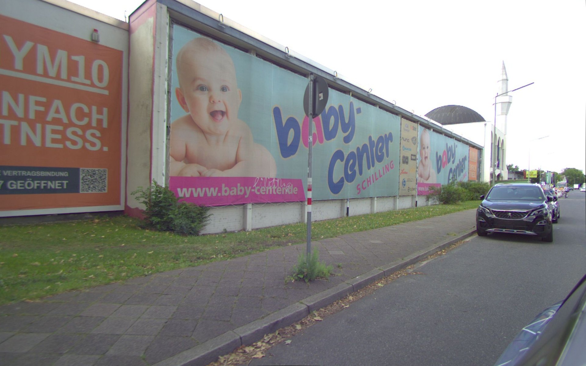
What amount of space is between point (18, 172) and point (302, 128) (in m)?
10.6

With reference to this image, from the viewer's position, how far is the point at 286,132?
14.1 m

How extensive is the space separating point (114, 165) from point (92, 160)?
0.70 metres

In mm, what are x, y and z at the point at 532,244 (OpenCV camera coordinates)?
(6281, 1606, 7827)

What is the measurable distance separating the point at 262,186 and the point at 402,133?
49.7ft

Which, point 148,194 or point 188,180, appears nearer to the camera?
point 148,194

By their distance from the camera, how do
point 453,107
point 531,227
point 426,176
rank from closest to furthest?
point 531,227
point 426,176
point 453,107

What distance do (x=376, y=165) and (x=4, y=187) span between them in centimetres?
1842

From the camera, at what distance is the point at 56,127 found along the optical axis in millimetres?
9357

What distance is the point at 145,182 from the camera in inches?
378

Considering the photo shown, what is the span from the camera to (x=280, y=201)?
13844 millimetres

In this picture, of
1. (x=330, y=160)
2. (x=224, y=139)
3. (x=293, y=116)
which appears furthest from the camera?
(x=330, y=160)

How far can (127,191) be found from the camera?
35.0 feet

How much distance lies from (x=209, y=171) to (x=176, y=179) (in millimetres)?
1293

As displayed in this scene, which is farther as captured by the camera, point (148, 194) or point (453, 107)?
point (453, 107)

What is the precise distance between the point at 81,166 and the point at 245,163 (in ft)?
18.2

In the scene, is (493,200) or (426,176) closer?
(493,200)

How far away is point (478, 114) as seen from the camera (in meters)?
58.1

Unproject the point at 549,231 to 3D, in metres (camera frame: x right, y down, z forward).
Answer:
(8.65, 1.68, 10.06)

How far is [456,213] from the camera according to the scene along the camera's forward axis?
14729 millimetres

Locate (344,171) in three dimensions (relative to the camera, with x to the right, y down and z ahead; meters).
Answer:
(3.19, -0.45, 17.58)

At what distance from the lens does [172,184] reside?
10096 mm

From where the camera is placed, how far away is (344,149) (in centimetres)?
1756
